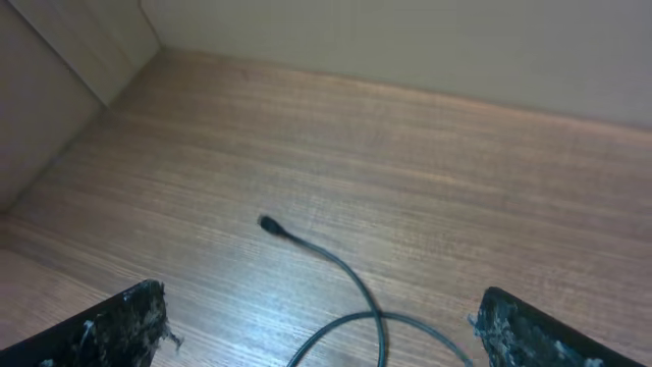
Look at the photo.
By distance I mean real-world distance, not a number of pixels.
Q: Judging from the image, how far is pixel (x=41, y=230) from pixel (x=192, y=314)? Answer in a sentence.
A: Taking depth into account, pixel (x=41, y=230) and pixel (x=192, y=314) are 184 millimetres apart.
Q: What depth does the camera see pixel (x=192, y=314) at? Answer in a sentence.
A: Pixel (x=192, y=314) appears at a camera distance of 244 millimetres.
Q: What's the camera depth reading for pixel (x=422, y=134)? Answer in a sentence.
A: The camera is separated from pixel (x=422, y=134) by 303 millimetres.
